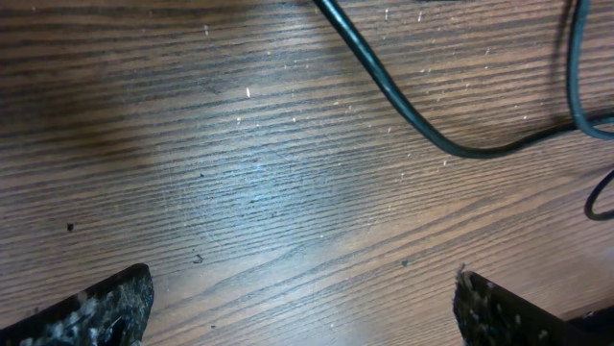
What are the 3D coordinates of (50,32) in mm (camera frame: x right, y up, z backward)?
(-70, 39, -84)

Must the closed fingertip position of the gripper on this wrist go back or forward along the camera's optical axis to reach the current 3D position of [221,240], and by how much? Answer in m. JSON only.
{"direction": "forward", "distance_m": 0.045}

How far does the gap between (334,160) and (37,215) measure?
0.369 feet

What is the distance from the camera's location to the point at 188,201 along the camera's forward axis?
0.12 meters

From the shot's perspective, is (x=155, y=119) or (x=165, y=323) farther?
(x=165, y=323)

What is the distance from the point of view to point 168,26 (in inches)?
3.56

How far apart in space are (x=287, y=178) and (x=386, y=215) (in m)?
0.06

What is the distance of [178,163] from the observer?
115 mm

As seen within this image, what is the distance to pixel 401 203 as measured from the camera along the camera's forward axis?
0.16 meters

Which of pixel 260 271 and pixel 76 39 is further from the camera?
pixel 260 271

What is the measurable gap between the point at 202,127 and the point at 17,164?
6.0 cm

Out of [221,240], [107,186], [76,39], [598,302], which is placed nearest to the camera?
[76,39]

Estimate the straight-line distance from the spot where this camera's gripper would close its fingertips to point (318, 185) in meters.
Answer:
0.05

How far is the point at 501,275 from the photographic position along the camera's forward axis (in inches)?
8.86

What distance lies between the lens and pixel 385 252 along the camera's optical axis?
17.5 centimetres

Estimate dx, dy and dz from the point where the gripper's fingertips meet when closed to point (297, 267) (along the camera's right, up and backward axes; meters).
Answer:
(-0.004, -0.015, -0.068)

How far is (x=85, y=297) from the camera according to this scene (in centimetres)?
6.9

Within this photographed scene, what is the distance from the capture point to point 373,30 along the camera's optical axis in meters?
0.11

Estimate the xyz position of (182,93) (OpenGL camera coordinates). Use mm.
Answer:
(-41, 26, -102)

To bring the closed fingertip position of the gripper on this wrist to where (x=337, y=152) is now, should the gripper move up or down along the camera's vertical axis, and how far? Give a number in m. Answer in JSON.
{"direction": "up", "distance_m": 0.043}

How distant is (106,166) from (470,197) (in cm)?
17.0

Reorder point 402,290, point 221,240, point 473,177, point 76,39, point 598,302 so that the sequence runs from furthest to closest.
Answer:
point 598,302
point 402,290
point 473,177
point 221,240
point 76,39

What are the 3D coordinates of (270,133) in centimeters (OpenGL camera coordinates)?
(-1.4, 1.5, -11.7)

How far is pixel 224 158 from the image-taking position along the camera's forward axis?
11.8 cm

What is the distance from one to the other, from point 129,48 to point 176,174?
45mm

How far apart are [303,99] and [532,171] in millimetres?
140

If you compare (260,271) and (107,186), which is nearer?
(107,186)
